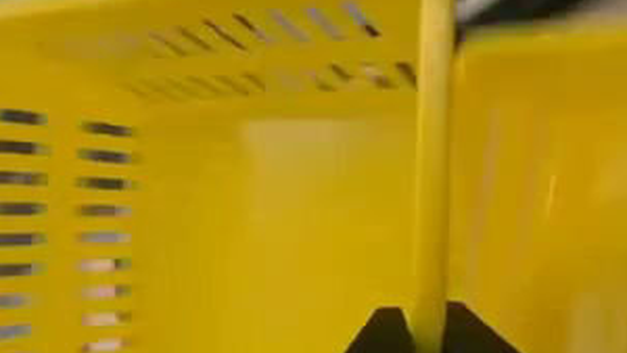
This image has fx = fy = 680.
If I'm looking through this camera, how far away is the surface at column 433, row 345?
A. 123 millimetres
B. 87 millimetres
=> B
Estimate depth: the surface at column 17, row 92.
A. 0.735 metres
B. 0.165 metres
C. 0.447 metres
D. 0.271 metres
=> B
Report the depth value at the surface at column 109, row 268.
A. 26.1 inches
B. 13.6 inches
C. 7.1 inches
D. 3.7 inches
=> C
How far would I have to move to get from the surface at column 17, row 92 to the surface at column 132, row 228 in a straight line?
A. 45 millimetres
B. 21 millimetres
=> A
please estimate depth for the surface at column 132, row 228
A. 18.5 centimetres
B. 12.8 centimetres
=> A
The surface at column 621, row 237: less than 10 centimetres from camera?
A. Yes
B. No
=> B
